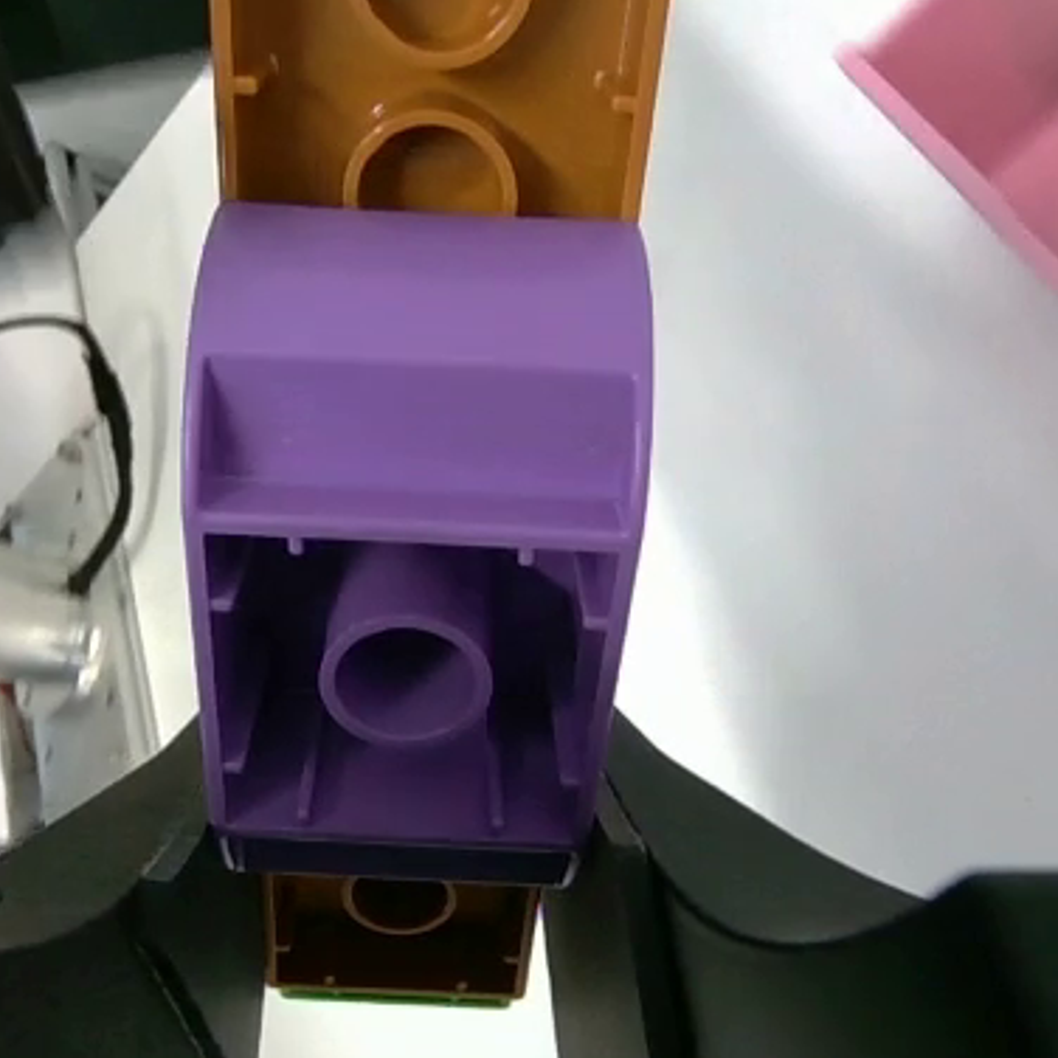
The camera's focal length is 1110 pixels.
Does the width of the purple lego near 420,386 exceed 0.67 inches? Yes or no?
Answer:
Yes
in the photo, does the brown lego near 440,23 have to go down or up to get to the purple lego near 420,386?
Answer:
down
